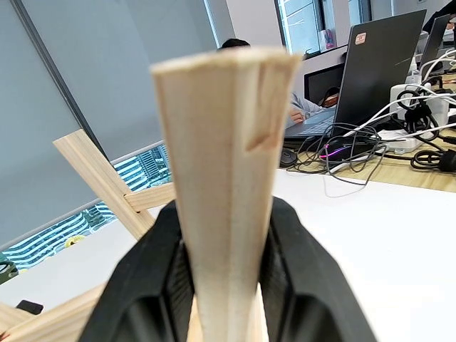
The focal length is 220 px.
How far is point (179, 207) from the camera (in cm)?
6.1
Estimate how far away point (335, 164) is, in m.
0.48
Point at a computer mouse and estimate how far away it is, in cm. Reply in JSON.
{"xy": [288, 158], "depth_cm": 58.3}
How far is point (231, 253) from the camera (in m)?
0.06
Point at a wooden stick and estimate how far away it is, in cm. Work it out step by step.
Pixel: (97, 164)
Edge pixels: (94, 191), (116, 173)
Size in pixels = sqrt((116 - 94)^2 + (191 - 173)^2) = 28 px
Physical size: about 2.7 cm
Depth = focal length * physical size / size in pixels = 220 * 2.7 / 28 = 21.2 cm
